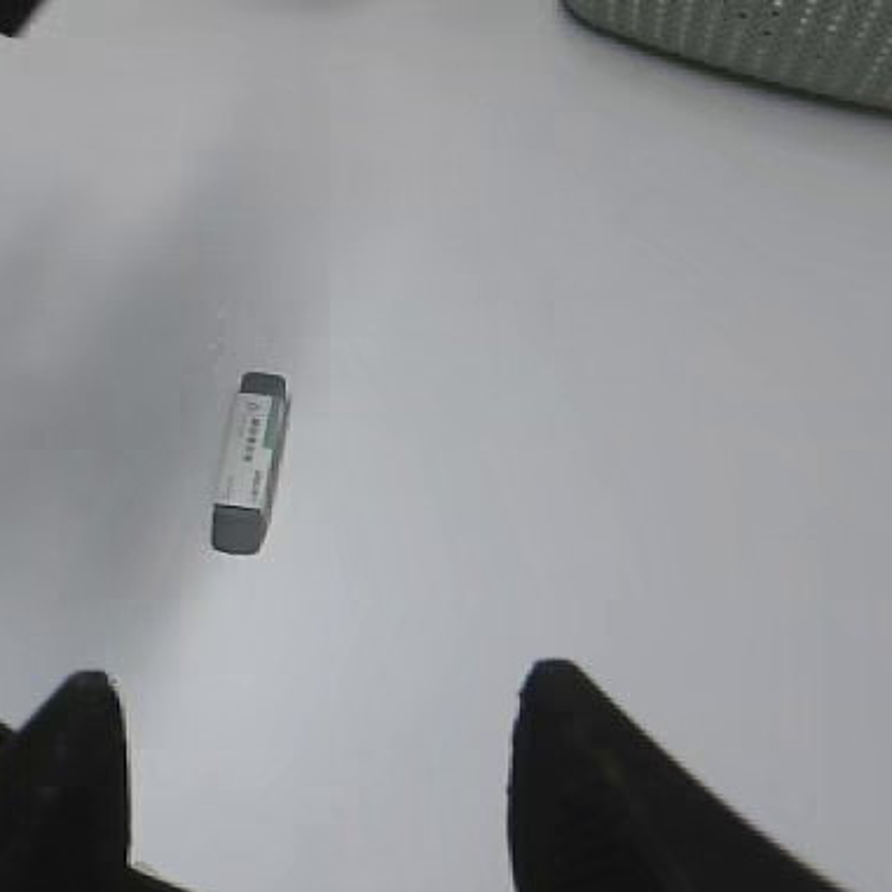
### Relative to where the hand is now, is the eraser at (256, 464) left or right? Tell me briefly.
For alignment with the eraser at (256, 464), the direction of travel is left.

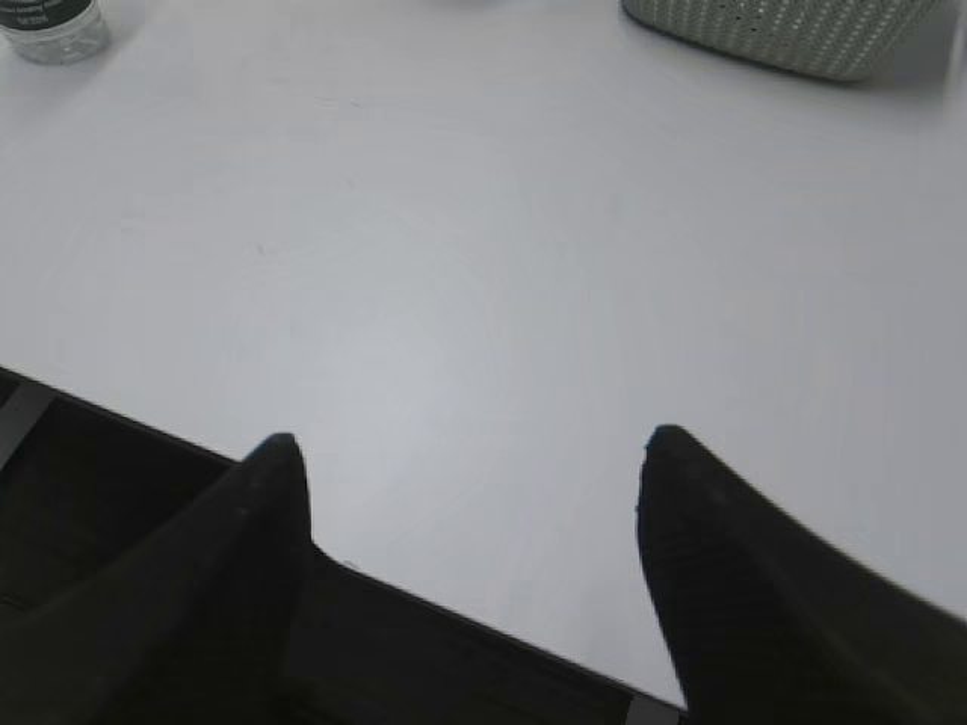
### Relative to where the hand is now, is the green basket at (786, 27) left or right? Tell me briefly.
For alignment with the green basket at (786, 27), the direction of travel is right.

